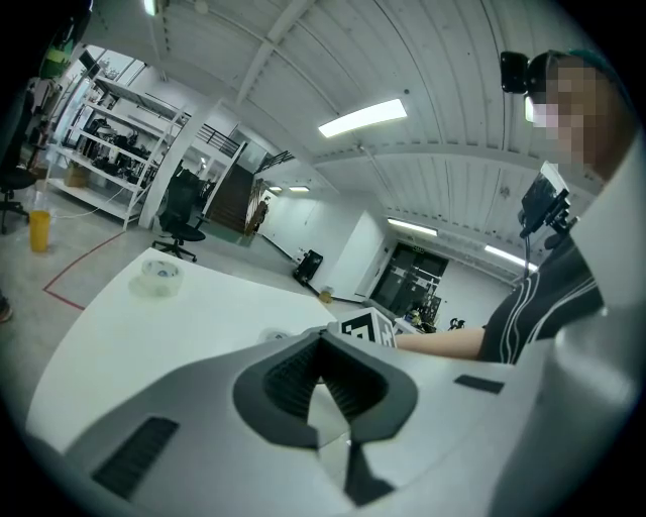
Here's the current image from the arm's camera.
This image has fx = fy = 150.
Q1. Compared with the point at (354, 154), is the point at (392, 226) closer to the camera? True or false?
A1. False.

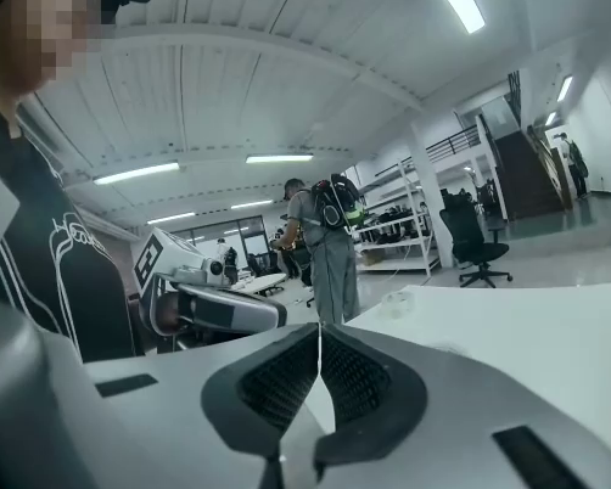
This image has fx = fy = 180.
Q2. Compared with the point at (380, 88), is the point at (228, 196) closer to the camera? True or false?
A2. False.

